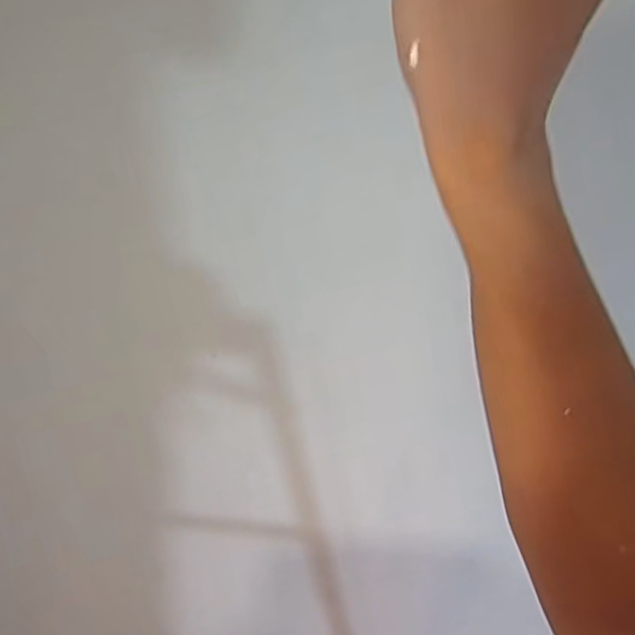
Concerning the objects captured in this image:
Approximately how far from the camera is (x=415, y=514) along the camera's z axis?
3.695 ft

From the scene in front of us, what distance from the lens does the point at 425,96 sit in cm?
28.2

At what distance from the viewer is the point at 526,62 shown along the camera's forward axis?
0.273 meters

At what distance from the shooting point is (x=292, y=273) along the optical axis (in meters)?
1.065

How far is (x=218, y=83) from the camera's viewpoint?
1.036 m

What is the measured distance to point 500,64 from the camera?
0.269 metres

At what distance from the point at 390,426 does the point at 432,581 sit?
34.2 cm

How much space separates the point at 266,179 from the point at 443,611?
85.7cm

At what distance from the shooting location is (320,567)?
49.27 inches

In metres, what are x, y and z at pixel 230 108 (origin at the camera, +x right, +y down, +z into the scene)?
(-0.134, -0.308, 1.043)

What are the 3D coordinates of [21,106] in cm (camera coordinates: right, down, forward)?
(-50.6, -34.9, 115.6)

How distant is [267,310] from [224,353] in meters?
0.108

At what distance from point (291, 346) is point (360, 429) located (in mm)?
187

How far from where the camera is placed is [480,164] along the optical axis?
28.7 cm

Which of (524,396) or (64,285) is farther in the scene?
(64,285)

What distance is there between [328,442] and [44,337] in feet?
2.146

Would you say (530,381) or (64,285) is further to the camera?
(64,285)

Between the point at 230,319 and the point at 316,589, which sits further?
the point at 316,589

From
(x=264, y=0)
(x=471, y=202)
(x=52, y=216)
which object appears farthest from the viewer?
(x=52, y=216)

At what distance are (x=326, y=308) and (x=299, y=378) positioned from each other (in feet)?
0.421

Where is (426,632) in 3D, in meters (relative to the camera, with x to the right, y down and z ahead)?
(0.223, 0.638, 1.206)

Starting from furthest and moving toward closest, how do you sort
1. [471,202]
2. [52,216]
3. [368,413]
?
[52,216], [368,413], [471,202]

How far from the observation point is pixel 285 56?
0.971m
